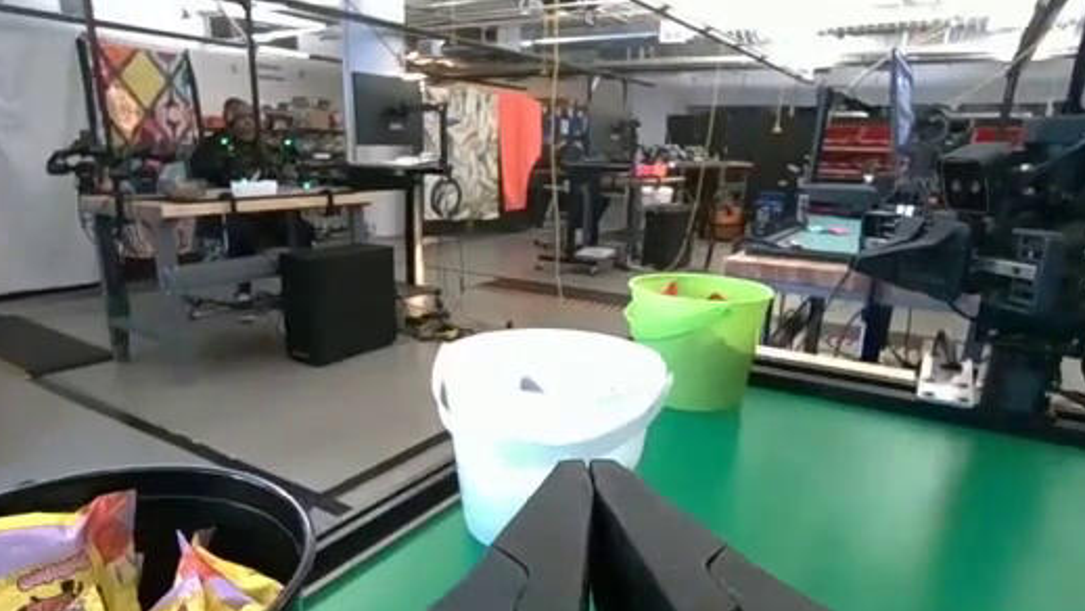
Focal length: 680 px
Looking at a transparency of this image from its reverse side, is the black bucket located at [189, 496] to the left or right? -> right
Does the left half of the photo contain more or less of the black bucket located at [189, 496] than the right half? -> more
